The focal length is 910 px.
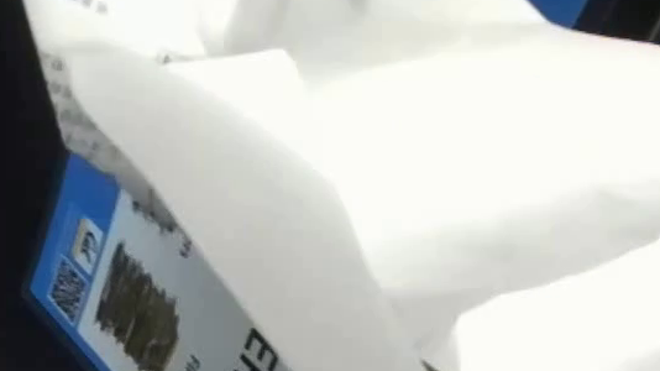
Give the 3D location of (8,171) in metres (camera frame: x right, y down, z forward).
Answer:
(-0.180, -0.009, 0.491)

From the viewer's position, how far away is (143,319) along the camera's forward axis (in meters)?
0.41

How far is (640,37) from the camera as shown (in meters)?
0.26

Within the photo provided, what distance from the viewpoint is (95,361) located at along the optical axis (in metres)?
0.44

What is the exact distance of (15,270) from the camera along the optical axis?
1.608 feet

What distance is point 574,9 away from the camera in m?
0.27

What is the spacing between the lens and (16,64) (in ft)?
1.58

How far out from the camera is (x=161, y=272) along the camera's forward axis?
0.40 meters

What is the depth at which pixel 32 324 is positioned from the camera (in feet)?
1.57

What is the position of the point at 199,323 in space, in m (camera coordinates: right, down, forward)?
(-0.056, 0.059, 0.384)
